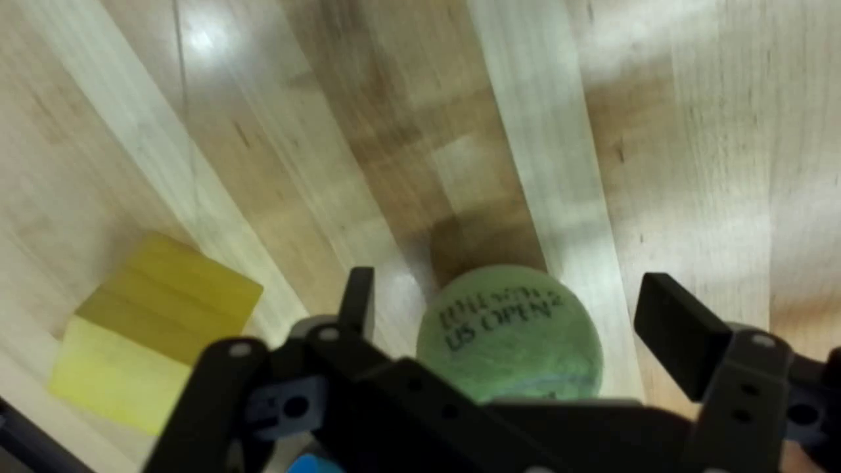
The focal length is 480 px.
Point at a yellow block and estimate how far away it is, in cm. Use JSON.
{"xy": [173, 303], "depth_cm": 17.9}
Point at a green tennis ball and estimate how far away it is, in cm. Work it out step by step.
Pixel: (509, 345)
Edges: (418, 336), (594, 330)
Span in the image = √((594 − 418)² + (336 − 330)²) = 176 px
Real span ≈ 5.9 cm
Distance = focal length × real span / span in the image = 480 × 5.9 / 176 = 16.1 cm
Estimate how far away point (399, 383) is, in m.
0.089
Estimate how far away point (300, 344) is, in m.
0.112
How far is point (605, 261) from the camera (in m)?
0.192
